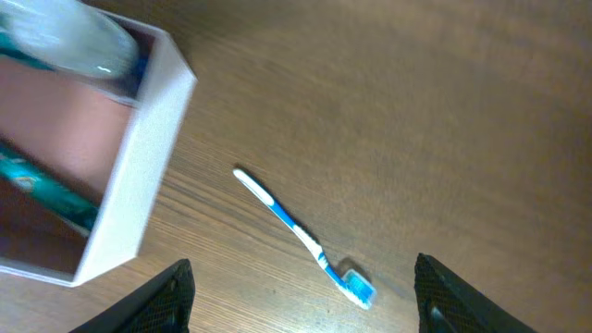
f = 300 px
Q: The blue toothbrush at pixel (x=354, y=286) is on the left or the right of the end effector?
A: Right
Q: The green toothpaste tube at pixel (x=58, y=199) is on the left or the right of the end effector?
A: Left
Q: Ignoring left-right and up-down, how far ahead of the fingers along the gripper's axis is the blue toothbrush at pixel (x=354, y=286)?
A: Approximately 155 mm
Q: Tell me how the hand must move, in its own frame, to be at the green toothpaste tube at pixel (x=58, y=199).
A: 219 mm left; 72 mm down; 165 mm forward
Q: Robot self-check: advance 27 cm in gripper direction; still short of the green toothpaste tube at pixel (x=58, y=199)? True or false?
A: False
